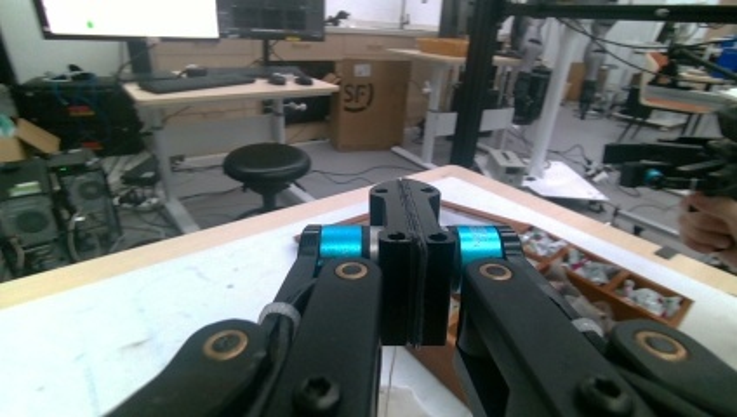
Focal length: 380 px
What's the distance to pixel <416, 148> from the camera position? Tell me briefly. Pixel <416, 148> has a depth from the camera of 289.8 centimeters.
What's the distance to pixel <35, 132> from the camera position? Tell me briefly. Pixel <35, 132> has a depth from the camera of 209.6 centimeters.
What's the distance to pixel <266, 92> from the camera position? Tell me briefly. Pixel <266, 92> has a depth from the camera of 149.4 centimeters.
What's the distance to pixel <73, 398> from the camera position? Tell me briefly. Pixel <73, 398> has a depth from the camera of 30.4 centimeters.
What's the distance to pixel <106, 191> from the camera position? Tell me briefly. Pixel <106, 191> has a depth from the camera of 149.8 centimeters.
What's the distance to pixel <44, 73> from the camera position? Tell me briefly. Pixel <44, 73> has a depth from the camera of 239.7 centimeters.
